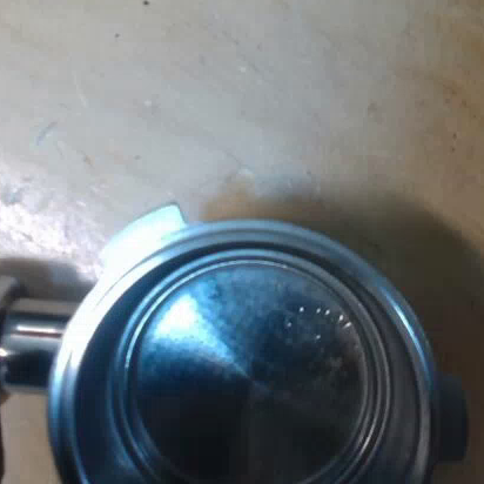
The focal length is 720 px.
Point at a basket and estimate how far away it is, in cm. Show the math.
Position in the image: (243, 364)
Endpoints: (56, 350), (429, 350)
Apparent size = 429 - 56 = 373 px
Physical size ≈ 5.2 cm
Depth = focal length × physical size / apparent size = 720 × 5.2 / 373 = 10.0 cm
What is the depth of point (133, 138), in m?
0.143
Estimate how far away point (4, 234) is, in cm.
14.7
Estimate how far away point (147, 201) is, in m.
0.143
